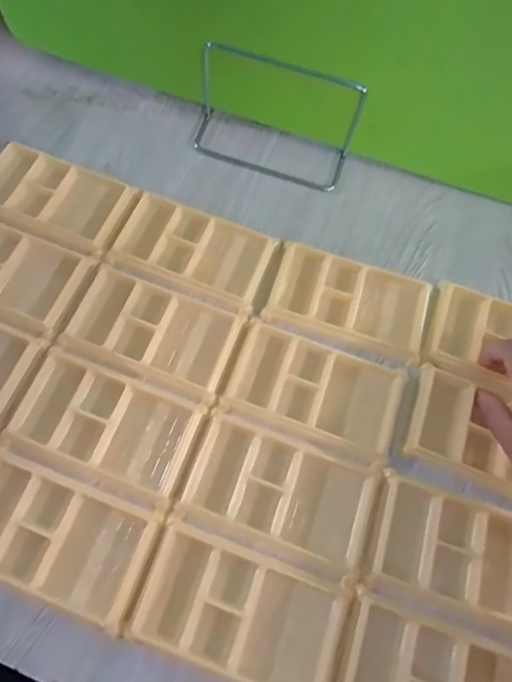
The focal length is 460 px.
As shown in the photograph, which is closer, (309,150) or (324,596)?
(324,596)

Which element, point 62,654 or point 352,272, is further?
point 352,272

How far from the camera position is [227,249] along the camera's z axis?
0.416 m

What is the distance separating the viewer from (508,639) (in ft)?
1.080

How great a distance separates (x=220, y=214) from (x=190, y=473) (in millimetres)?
235

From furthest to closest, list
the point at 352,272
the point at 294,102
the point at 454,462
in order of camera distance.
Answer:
the point at 294,102 > the point at 352,272 > the point at 454,462

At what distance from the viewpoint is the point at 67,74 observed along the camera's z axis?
468 mm

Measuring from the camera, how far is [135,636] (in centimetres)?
31.6

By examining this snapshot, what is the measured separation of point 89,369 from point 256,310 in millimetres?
146

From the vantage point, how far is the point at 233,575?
1.091ft

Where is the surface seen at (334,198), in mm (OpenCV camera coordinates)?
(78, -142, 444)

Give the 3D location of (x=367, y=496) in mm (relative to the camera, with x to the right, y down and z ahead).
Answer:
(84, 116, 355)

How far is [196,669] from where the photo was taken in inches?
12.36

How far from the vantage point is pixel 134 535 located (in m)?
0.336

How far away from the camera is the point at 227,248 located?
1.366 feet

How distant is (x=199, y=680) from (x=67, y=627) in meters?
0.094

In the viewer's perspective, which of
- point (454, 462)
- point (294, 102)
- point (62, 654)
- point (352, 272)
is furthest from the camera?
point (294, 102)

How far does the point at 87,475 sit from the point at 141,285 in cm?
15.8

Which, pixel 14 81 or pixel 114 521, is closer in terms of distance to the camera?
pixel 114 521

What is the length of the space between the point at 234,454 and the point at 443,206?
1.020 ft

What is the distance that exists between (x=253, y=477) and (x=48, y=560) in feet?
0.496

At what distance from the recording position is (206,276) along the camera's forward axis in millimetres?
405

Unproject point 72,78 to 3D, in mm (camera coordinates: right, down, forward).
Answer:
(-196, -281, 468)
